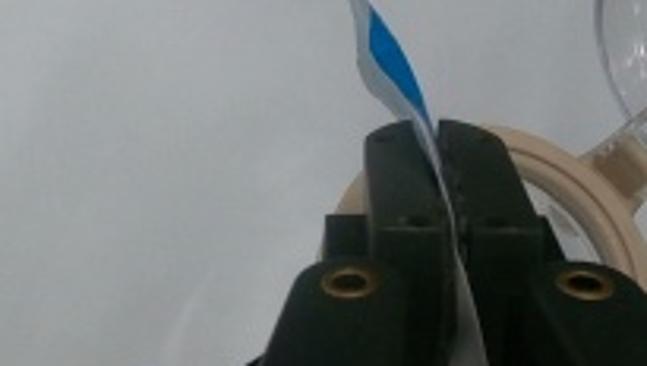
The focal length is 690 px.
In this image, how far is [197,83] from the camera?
26.7 centimetres

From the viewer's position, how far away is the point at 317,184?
10.09 inches

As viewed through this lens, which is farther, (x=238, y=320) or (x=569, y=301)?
(x=238, y=320)

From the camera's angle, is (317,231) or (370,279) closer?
(370,279)

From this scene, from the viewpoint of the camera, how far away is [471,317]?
0.281ft

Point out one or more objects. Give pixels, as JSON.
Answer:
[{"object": "beige ring", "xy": [604, 216]}]

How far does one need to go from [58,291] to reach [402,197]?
16.9 centimetres

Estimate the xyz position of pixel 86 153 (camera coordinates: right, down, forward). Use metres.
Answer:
(-0.083, -0.011, 0.251)

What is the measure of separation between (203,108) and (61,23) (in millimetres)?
64

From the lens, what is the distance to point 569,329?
6.9cm

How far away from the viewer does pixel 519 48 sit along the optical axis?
29.3 cm

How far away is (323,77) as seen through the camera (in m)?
0.275

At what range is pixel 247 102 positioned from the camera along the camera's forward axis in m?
0.266

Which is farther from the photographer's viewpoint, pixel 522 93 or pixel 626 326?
pixel 522 93

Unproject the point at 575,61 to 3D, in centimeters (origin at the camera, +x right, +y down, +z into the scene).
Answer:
(11.2, -5.4, 29.4)

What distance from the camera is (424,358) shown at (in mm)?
88

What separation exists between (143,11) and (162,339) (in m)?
0.130
